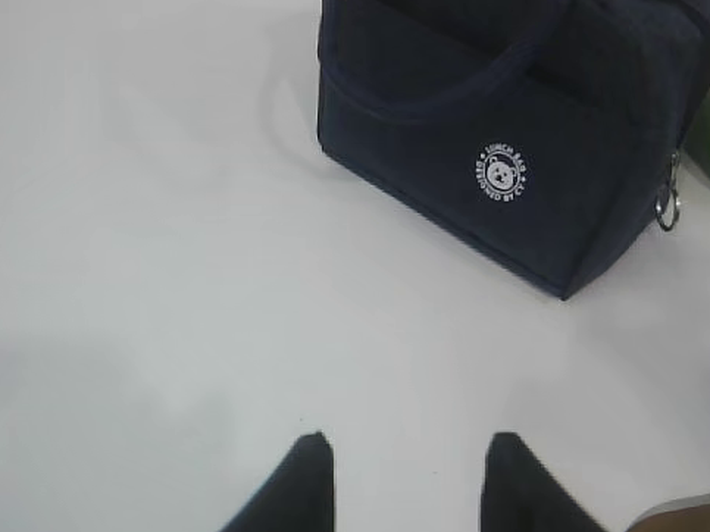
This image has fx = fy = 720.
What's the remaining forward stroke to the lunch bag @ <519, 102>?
roughly 286 millimetres

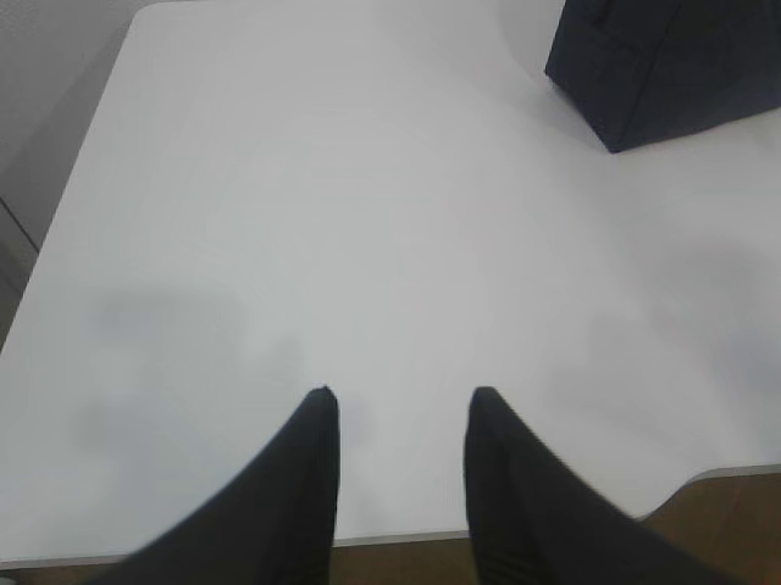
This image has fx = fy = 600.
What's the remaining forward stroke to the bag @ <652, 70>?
roughly 388 millimetres

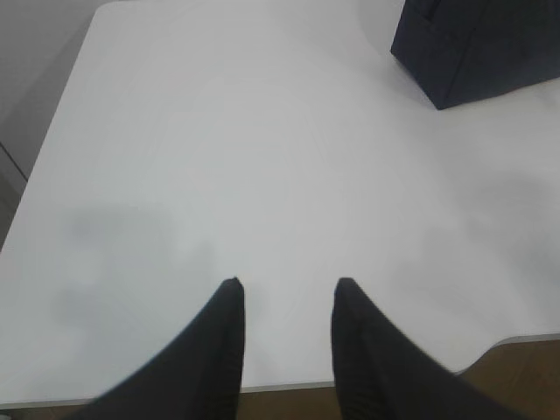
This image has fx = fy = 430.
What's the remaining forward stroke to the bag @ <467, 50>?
roughly 387 millimetres

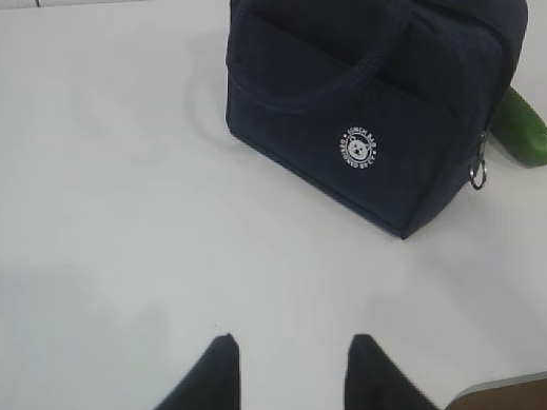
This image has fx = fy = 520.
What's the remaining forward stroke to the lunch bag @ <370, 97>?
roughly 286 millimetres

